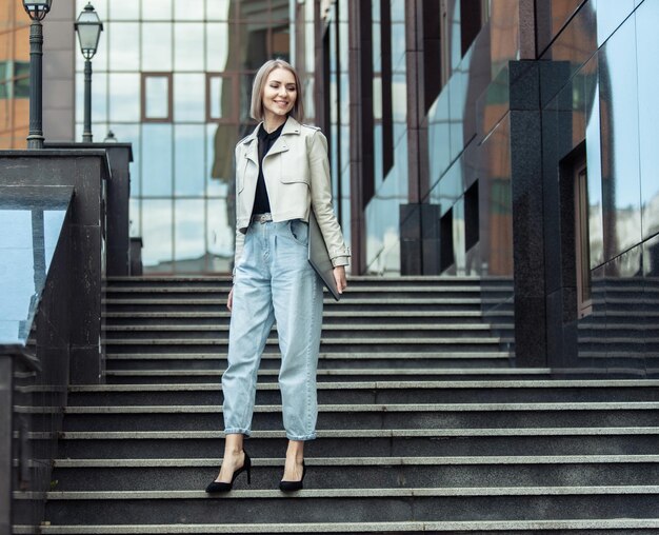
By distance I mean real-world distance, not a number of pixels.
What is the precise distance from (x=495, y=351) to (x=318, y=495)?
5419 mm

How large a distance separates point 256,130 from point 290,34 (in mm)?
38948

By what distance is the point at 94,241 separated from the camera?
10078 millimetres

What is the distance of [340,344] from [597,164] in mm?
2469

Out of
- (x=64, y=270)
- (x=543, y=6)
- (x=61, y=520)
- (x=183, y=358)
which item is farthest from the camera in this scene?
(x=543, y=6)

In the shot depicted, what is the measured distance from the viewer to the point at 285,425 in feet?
26.3

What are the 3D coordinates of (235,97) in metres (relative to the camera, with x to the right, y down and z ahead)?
(-2.81, -5.08, 46.31)

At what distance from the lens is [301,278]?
8031mm

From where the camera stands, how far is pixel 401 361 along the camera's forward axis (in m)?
12.0

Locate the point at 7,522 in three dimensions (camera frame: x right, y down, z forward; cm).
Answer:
(-136, 108, 658)

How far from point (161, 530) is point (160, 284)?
7142mm

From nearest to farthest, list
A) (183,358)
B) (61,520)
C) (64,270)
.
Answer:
(61,520)
(64,270)
(183,358)

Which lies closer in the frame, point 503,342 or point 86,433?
point 86,433

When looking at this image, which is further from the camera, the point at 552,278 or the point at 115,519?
the point at 552,278

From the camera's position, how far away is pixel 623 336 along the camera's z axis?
11.2 m

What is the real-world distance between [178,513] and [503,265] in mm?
6628

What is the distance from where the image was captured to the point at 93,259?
10055 mm

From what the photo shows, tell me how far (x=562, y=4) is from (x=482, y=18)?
5.63m

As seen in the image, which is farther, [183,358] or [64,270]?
[183,358]

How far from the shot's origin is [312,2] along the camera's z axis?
4334cm

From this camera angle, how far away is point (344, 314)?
13328mm

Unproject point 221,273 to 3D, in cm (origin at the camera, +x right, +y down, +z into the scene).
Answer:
(-312, 17, 4491)

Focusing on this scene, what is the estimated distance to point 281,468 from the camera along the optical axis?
834 centimetres
